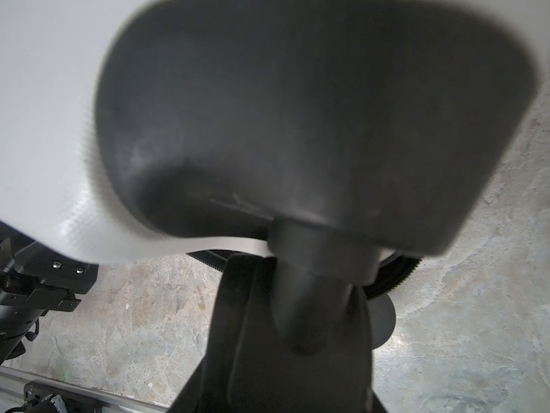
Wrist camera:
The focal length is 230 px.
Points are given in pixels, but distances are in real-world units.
What distance is there between the spot at (542, 277) and the spot at (156, 386)?
45.3 centimeters.
The spot at (151, 374) from the spot at (519, 367), distance?
42.2 centimeters.
Estimate depth: the spot at (385, 367).
22.0 centimeters.
Let me know the depth of the spot at (381, 349).
22.2 centimeters.
Give me the range from the camera to the spot at (519, 367).
18.7 centimeters.
how far apart the spot at (385, 367) and the spot at (381, 349)
1.6 centimeters.
